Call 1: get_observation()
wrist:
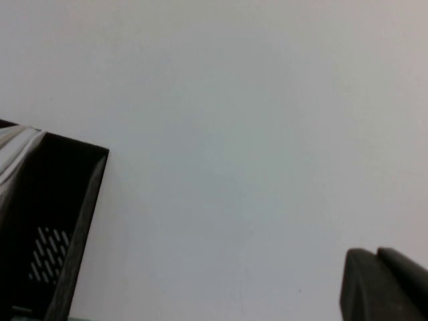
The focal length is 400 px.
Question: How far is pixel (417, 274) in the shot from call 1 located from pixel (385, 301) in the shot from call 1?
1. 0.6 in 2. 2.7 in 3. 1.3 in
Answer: 1.

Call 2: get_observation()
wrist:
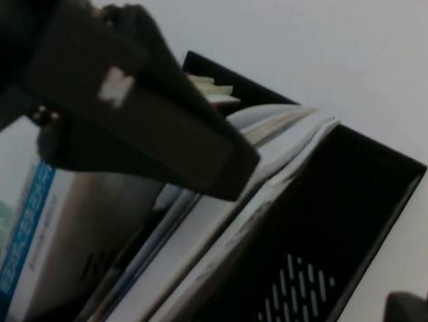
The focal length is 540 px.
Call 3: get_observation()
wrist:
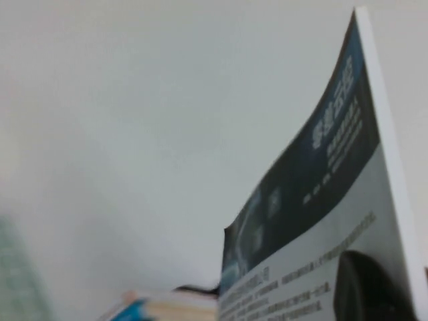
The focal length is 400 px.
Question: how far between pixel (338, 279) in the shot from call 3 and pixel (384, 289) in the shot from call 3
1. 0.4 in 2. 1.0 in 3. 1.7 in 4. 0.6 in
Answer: 2.

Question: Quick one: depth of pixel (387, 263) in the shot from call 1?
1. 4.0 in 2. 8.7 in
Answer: 1.

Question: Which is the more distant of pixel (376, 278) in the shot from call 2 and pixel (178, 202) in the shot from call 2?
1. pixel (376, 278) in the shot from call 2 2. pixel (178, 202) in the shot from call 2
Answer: 1.

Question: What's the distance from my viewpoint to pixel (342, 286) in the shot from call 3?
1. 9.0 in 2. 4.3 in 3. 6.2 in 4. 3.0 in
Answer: 2.

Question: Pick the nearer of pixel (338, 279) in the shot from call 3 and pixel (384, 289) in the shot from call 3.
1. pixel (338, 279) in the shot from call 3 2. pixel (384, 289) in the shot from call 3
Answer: 2.

